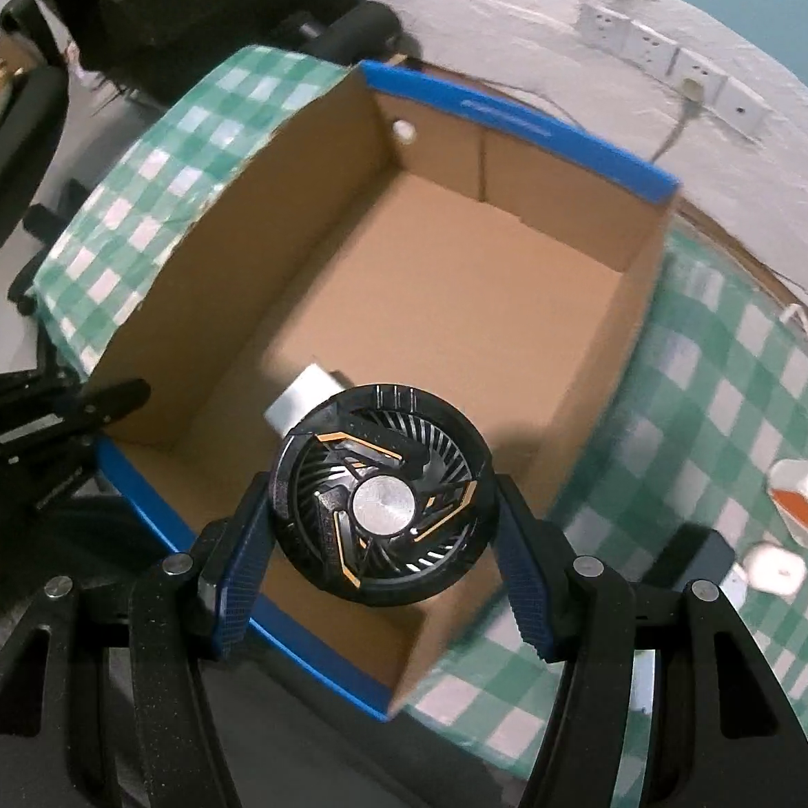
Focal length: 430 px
**Please provide the camera-relative position of the round black fan as an (x, y, z) triple in centimeters, using the convention x right, y down, z forward.**
[0.0, 2.8, 9.7]

**What is the position of the white charger expressed in the camera frame? Axes: x right, y down, z forward. Answer in centimeters.**
[-5.0, 1.0, 26.8]

